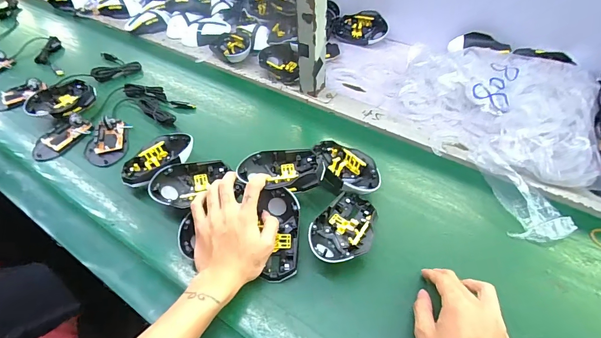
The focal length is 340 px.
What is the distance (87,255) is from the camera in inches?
18.19

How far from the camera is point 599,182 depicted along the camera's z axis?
1.563 ft

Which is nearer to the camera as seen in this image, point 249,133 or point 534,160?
point 534,160

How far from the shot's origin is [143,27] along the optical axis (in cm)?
85.7

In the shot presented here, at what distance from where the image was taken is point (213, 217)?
1.416 feet

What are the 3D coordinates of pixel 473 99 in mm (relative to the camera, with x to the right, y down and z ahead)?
(290, -116, 587)

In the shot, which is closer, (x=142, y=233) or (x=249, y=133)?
(x=142, y=233)

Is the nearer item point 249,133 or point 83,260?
point 83,260

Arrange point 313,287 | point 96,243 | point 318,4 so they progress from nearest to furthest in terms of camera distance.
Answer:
point 313,287
point 96,243
point 318,4

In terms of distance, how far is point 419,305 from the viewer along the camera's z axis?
1.250 ft

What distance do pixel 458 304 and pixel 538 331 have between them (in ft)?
0.79

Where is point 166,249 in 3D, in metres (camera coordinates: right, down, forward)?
(-0.187, 0.113, 0.472)

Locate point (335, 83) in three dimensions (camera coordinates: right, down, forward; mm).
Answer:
(70, -170, 695)

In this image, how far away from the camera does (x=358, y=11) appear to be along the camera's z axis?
0.79m

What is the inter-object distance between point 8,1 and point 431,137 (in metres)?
1.23

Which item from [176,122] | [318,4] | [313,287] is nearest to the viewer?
[313,287]

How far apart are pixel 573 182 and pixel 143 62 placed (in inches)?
32.45

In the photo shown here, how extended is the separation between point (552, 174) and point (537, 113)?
96 millimetres

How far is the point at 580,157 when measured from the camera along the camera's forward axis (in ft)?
1.57

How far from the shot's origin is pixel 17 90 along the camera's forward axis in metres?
0.69

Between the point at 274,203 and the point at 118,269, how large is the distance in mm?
225

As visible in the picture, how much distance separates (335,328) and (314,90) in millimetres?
419

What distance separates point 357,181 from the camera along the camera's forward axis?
0.53m
